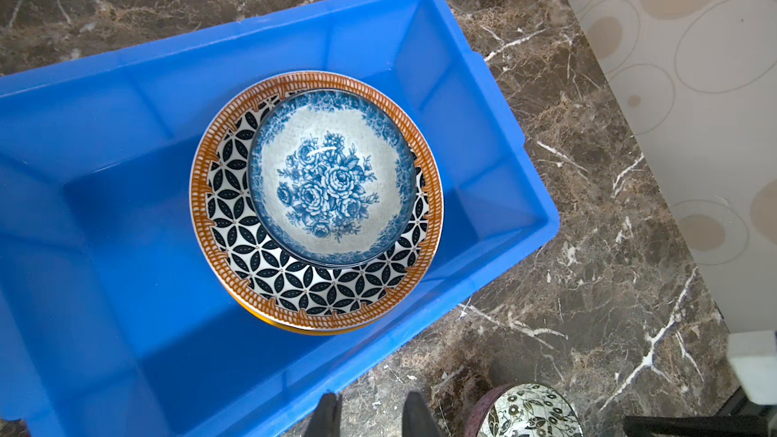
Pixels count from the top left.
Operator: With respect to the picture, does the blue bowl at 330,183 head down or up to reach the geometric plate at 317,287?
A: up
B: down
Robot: B
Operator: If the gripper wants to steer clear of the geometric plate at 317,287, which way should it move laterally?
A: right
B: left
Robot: A
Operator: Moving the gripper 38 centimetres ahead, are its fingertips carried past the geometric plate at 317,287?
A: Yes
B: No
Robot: A
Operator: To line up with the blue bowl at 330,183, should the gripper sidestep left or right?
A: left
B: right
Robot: A
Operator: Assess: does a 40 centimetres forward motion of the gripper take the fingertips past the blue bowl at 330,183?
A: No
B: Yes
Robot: B
